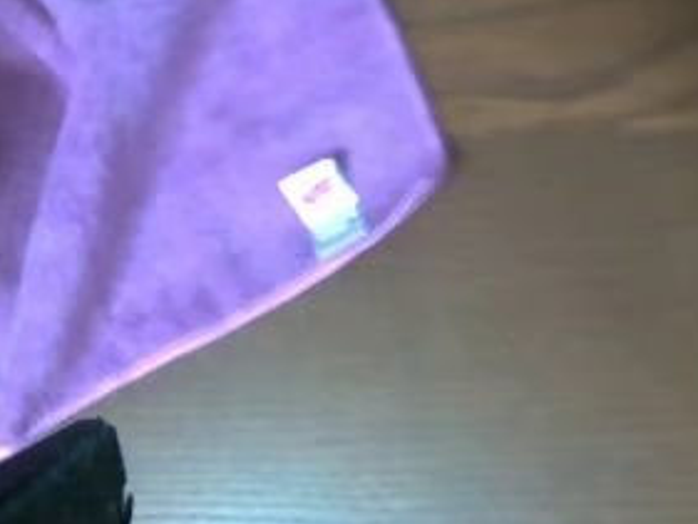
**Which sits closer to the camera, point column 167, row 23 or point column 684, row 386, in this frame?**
Point column 684, row 386.

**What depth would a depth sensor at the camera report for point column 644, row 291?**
0.280 m.

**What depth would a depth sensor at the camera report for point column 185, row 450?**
0.319 m.

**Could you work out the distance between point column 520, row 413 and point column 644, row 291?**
0.063 m.

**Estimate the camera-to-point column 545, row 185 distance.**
0.291 m.

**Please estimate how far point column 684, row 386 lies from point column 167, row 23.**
0.237 m.

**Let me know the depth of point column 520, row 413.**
0.288 m.

